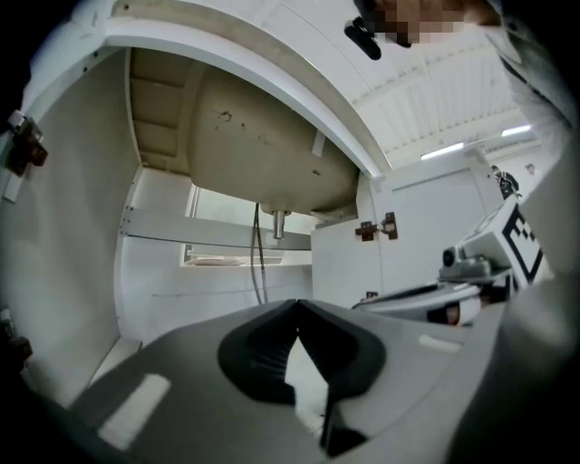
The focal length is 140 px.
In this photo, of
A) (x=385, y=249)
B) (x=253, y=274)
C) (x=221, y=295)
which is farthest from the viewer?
(x=253, y=274)

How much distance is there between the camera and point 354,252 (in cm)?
34.3

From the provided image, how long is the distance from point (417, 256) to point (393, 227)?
0.260 ft

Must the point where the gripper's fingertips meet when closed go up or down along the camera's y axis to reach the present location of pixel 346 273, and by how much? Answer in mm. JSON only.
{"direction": "down", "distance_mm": 63}

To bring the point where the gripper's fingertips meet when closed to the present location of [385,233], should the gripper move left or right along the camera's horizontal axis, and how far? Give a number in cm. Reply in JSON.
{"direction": "right", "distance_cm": 20.6}

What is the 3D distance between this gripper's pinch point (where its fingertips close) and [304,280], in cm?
63.3

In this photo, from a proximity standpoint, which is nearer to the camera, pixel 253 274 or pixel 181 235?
pixel 181 235

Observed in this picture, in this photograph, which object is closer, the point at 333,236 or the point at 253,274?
the point at 333,236

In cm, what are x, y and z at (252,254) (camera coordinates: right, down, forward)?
(-14.6, 8.5, 49.1)

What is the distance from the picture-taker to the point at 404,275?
23.6cm

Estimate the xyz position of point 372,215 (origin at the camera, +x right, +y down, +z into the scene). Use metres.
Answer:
(0.203, -0.040, 0.312)

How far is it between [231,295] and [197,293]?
0.418 feet

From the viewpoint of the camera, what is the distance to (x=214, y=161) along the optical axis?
0.793 ft

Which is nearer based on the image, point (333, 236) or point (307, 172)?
point (307, 172)

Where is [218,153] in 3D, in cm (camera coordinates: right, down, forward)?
(-14.0, -14.9, 22.3)

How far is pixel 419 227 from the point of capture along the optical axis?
8.80 inches

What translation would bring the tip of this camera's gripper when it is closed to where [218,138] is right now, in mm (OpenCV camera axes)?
(-132, -211, 79)

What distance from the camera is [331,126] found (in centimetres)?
19.4

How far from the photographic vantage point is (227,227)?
46.9 centimetres

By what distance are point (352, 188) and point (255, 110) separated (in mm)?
325

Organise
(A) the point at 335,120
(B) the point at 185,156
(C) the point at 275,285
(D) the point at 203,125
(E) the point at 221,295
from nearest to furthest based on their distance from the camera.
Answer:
(D) the point at 203,125 < (A) the point at 335,120 < (B) the point at 185,156 < (E) the point at 221,295 < (C) the point at 275,285

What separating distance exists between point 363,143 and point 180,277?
2.267 feet

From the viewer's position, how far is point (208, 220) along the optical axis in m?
0.430

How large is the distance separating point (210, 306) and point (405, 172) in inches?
27.82

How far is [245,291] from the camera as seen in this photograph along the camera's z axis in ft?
1.658

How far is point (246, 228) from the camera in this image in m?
0.510

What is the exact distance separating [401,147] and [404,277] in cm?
400.7
